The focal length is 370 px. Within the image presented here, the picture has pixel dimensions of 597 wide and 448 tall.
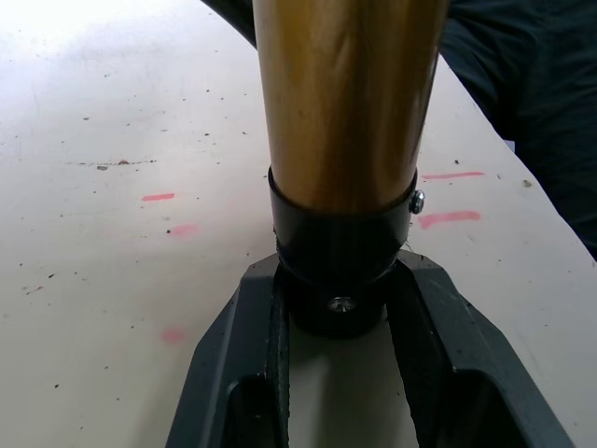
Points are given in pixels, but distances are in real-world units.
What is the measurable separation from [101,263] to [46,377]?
3.4 centimetres

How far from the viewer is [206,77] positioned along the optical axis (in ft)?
0.601

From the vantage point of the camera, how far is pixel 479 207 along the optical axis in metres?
0.128

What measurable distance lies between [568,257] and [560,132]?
50.6cm

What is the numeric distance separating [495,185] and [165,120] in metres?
0.138

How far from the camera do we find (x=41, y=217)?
0.123 meters

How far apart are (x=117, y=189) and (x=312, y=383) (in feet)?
0.317

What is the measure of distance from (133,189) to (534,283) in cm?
13.6

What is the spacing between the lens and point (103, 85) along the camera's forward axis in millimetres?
177

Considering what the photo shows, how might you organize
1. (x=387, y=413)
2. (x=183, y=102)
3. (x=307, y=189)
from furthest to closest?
(x=183, y=102), (x=387, y=413), (x=307, y=189)

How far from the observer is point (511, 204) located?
129 mm

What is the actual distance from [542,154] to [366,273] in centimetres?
57.5

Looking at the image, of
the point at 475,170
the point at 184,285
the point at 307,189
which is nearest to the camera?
the point at 307,189

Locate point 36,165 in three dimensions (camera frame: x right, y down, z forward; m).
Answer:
(-0.101, -0.023, 0.140)

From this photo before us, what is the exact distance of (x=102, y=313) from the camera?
0.099m

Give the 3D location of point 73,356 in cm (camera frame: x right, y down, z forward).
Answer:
(-5.7, 3.3, 9.2)

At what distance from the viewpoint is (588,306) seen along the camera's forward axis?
0.102 m

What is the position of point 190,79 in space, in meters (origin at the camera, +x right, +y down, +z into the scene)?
(-0.053, -0.072, 0.182)

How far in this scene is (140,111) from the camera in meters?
0.164

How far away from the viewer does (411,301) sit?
0.237ft

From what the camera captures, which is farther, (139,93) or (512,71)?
(512,71)

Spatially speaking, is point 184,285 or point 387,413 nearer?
point 387,413

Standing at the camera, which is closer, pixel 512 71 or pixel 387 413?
pixel 387 413
